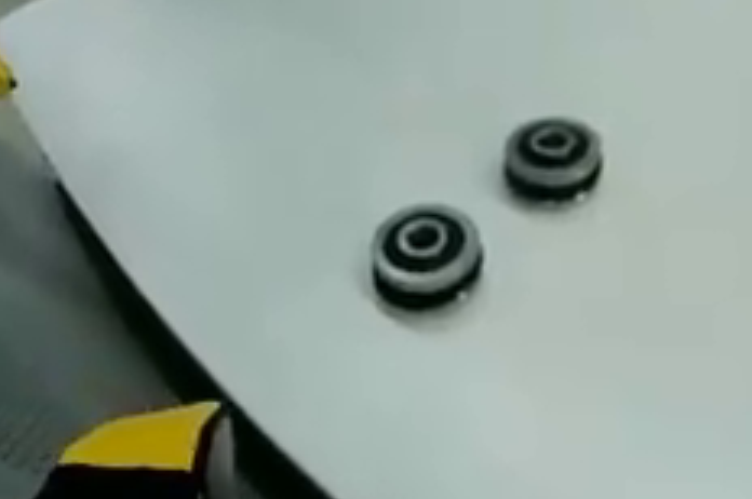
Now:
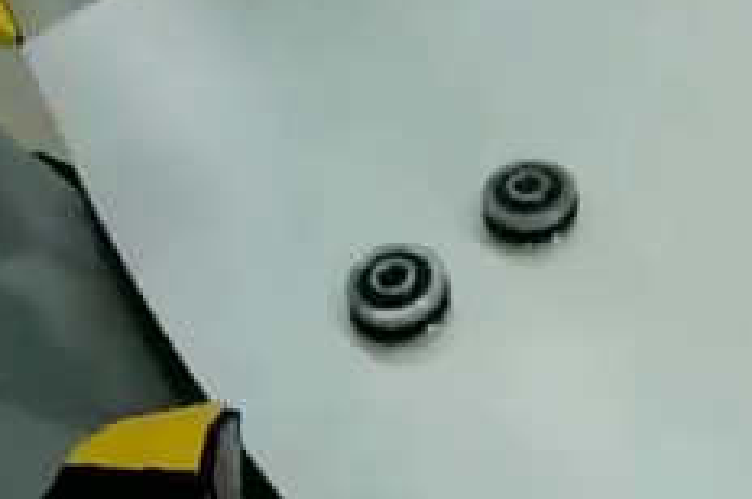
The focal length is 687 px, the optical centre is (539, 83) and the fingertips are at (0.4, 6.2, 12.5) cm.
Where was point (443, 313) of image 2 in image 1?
[476, 278]
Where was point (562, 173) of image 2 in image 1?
[586, 130]
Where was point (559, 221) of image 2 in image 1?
[584, 179]
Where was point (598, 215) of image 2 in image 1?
[619, 174]
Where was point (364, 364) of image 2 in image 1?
[393, 332]
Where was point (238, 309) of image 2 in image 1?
[245, 289]
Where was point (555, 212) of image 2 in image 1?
[581, 169]
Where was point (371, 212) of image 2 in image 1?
[374, 181]
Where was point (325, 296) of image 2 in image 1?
[347, 261]
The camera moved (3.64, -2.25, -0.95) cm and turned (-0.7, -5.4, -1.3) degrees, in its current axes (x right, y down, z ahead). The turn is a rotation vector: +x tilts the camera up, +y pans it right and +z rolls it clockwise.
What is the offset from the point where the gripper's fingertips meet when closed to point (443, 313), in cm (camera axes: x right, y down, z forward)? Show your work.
Match in image 1: (476, 278)
Lens distortion: small
With the camera's turn undone = (476, 278) rotated by (0.7, 5.4, 1.3) degrees = (537, 267)
Parallax in x = 537 - 443 = 94 px
Pixels from centre = 537 - 539 = -2 px
Depth = (focal length · move right - pixels from centre · move ahead) / parallax = (687 · 3.64 - (-2) · (-0.95)) / 94 = (2500.68 - 1.9) / 94 = 2498.78 / 94 = 26.6 cm
Right of the camera ≈ -3.9 cm
Down from the camera ≈ 9.4 cm
From the fingertips = (right, down, depth) - fingertips = (-3.9, 9.4, 26.6) - (0.4, 6.2, 12.5) = (-4.3, 3.2, 14.1) cm
Is that point where the fingertips would close? no
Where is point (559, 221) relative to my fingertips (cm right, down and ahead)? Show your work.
Match in image 1: (584, 179)
Lens distortion: small
With the camera's turn undone = (584, 179) rotated by (0.7, 5.4, 1.3) degrees = (647, 173)
Parallax in x = 647 - 559 = 88 px
Pixels from centre = 647 - 539 = 108 px
Depth = (focal length · move right - pixels from centre · move ahead) / parallax = (687 · 3.64 - 108 · (-0.95)) / 88 = (2500.68 - (-102.6)) / 88 = 2603.28 / 88 = 29.6 cm
Right of the camera ≈ 0.8 cm
Down from the camera ≈ 6.1 cm
From the fingertips = (right, down, depth) - fingertips = (0.8, 6.1, 29.6) - (0.4, 6.2, 12.5) = (0.4, -0.1, 17.1) cm
Is that point where the fingertips would close? no
